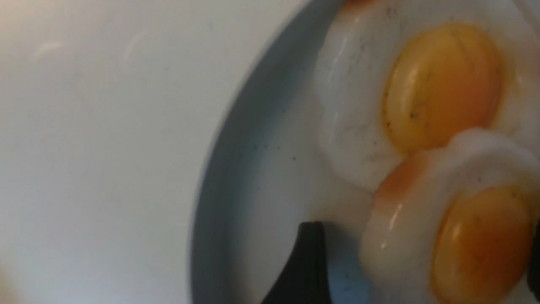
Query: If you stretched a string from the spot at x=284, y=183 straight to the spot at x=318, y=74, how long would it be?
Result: 0.034 meters.
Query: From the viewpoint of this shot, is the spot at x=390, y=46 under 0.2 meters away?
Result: Yep.
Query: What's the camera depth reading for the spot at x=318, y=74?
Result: 0.110 meters.
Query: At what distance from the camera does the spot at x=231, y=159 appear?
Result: 0.117 meters.
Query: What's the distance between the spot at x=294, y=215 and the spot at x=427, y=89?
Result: 0.054 meters.
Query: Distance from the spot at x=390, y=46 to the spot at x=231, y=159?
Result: 0.056 meters.
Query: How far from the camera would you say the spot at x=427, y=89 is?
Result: 0.108 meters.
